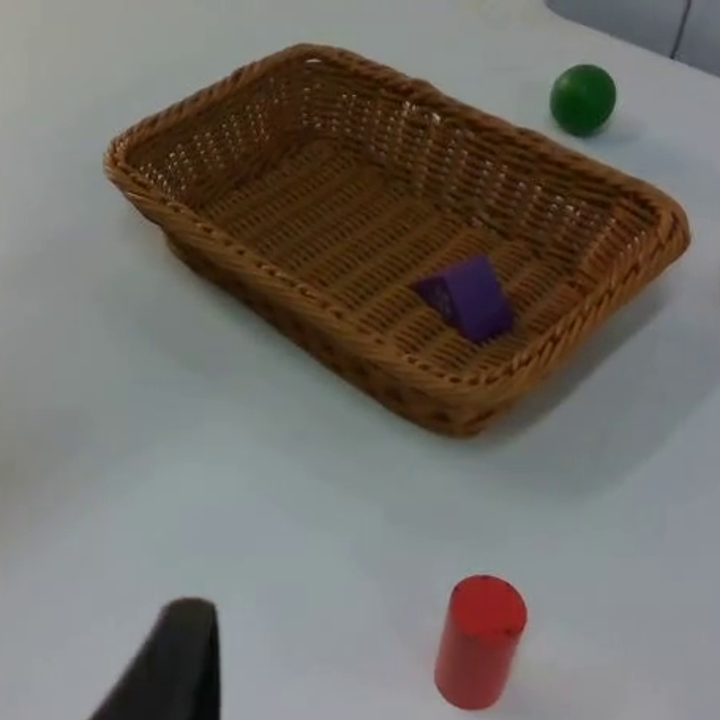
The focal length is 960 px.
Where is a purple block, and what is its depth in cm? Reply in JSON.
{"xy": [465, 292], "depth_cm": 52.6}
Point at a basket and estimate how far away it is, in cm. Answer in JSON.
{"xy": [316, 182], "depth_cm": 64.1}
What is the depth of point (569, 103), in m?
0.664
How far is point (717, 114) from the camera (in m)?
0.693
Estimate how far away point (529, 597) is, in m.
0.434
